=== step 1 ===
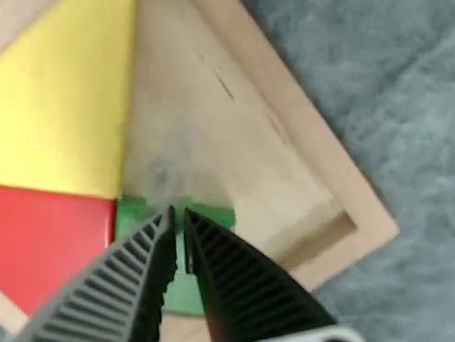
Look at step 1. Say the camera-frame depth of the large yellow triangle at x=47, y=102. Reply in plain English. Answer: The distance from the camera to the large yellow triangle at x=47, y=102 is 10.9 centimeters.
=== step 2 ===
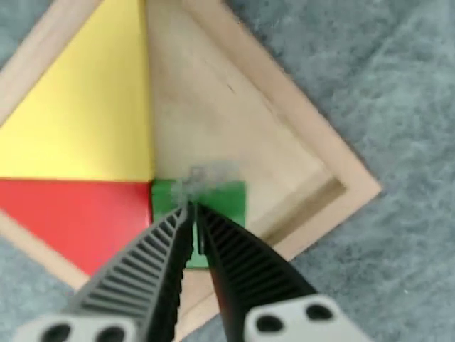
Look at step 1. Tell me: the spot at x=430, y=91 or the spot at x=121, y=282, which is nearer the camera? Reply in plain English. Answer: Between the spot at x=430, y=91 and the spot at x=121, y=282, the one that comes first in depth is the spot at x=121, y=282.
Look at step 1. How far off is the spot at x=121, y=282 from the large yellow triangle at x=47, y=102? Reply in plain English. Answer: The distance of the large yellow triangle at x=47, y=102 from the spot at x=121, y=282 is about 5.2 centimeters.
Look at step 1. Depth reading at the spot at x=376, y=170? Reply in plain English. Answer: Along the camera's viewing axis, the spot at x=376, y=170 is 12.2 centimeters out.
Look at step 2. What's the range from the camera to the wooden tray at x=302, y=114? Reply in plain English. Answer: The wooden tray at x=302, y=114 lies at roughly 10.6 centimeters from the camera.
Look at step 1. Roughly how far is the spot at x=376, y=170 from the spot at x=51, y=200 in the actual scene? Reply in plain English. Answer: Between the spot at x=376, y=170 and the spot at x=51, y=200, the distance is 9.4 centimeters.
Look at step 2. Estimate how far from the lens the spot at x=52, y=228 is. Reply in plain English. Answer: By my estimate, the spot at x=52, y=228 is 12.2 centimeters from the camera.
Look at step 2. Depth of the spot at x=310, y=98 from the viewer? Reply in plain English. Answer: The depth of the spot at x=310, y=98 is 10.9 centimeters.
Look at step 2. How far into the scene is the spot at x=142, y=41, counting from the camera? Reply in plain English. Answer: Seen from the camera, the spot at x=142, y=41 lies at a depth of 9.7 centimeters.
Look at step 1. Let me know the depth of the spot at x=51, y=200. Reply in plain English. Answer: The range from the camera to the spot at x=51, y=200 is 11.8 centimeters.
